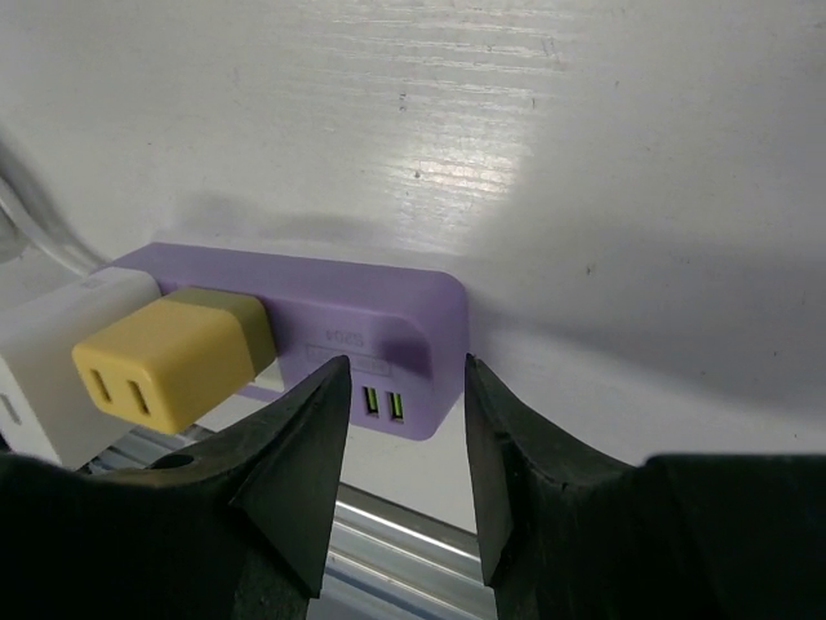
Question: What's the grasp width for the yellow plug at [164, 364]?
Answer: Around 58 mm.

